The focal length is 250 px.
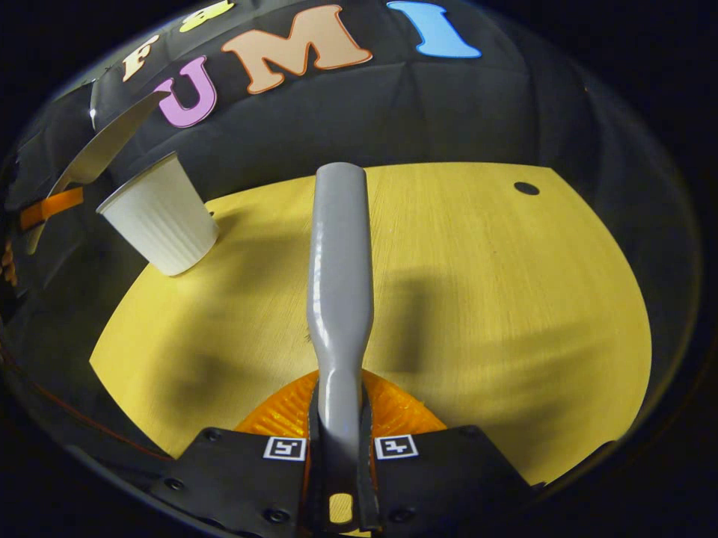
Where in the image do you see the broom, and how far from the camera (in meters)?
[339,276], 0.106 meters

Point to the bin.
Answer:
(163, 216)

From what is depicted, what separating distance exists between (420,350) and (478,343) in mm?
52

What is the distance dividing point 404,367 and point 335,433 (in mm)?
115

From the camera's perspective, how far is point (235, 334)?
235 millimetres

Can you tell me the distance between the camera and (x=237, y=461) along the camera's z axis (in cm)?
4.4

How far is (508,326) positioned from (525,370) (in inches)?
1.92

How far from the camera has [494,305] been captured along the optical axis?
207 mm

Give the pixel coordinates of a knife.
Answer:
(103, 146)

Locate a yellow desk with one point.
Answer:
(458, 299)

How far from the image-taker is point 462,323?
7.93 inches

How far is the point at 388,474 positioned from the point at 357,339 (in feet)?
0.203

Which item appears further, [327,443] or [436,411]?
[436,411]

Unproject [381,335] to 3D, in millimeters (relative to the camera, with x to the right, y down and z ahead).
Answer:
(20, 65, 207)

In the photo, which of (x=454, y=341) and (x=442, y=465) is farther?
(x=454, y=341)

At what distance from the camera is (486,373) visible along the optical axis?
0.533 ft

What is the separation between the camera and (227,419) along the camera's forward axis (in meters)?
0.161

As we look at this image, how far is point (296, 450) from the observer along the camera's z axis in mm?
55

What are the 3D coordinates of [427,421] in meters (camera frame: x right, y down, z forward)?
(0.030, 0.069, 0.079)

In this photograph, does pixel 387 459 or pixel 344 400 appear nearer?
pixel 387 459

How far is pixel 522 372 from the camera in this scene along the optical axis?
6.09 inches
